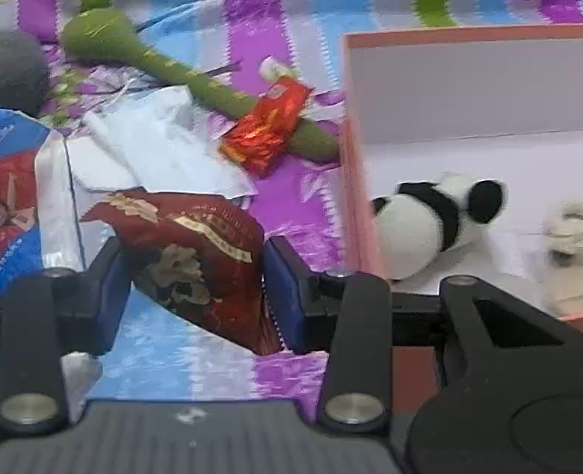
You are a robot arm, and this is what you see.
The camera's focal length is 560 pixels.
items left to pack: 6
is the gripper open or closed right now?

closed around a packet

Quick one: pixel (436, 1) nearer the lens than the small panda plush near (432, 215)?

no

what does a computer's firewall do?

it filters network traffic to block connections that aren't allowed.

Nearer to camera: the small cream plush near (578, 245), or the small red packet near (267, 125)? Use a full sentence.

The small cream plush near (578, 245) and the small red packet near (267, 125) differ in depth, and the closer of them is the small cream plush.

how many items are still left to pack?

there are 6 items left to pack.

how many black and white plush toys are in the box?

there's one black and white plush toy in the box.

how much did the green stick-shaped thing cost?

i can't tell what it cost from a photo.

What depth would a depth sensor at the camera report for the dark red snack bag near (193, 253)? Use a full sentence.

The depth at the dark red snack bag near (193, 253) is 5.3 inches.

